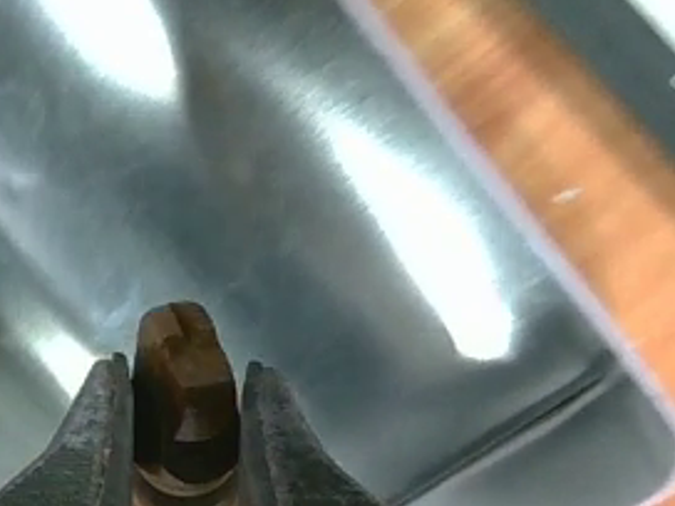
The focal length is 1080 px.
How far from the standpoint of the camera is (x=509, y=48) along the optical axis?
0.226 meters

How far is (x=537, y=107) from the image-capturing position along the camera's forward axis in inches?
9.10

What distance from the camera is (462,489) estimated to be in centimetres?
25.7

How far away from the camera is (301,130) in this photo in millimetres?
228

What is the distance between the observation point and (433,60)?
0.226m

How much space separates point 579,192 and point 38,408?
13.0 centimetres

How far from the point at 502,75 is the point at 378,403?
79mm

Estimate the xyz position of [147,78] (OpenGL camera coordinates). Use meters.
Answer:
(-0.040, 0.037, -0.223)

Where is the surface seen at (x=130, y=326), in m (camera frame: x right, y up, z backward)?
(-0.048, -0.017, -0.243)

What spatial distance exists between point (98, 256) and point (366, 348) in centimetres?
6.4

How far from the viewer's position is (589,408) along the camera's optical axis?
0.251 meters

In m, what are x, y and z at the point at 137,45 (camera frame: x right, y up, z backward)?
(-0.042, 0.043, -0.220)

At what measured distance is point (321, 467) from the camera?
106 mm

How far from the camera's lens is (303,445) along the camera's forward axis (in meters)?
0.112

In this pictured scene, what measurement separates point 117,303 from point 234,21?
6.9 centimetres

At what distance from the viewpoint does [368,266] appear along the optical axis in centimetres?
24.0
